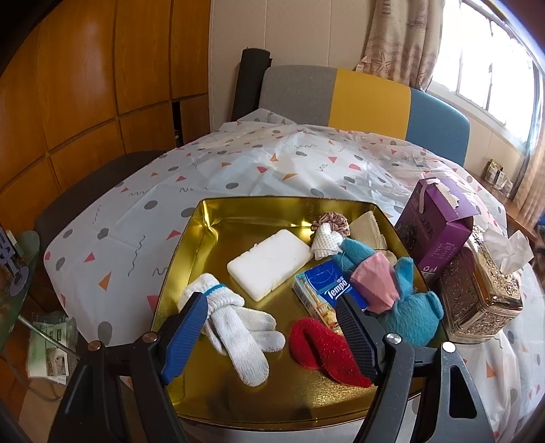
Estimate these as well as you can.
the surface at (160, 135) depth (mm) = 968
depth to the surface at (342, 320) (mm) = 100
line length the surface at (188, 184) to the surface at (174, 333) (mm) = 423
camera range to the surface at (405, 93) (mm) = 665
